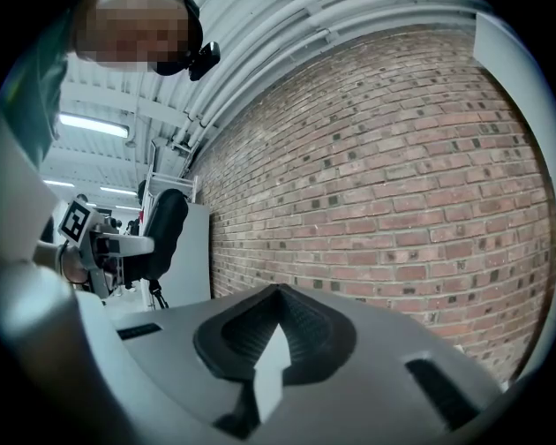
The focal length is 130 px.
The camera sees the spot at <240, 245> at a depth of 0.922 m.
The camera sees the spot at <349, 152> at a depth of 0.488 m.
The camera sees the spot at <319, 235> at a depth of 0.559 m.
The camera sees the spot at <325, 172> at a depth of 0.558 m.
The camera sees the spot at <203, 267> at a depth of 1.073 m.
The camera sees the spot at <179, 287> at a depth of 0.891 m.
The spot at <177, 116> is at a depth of 1.244 m.
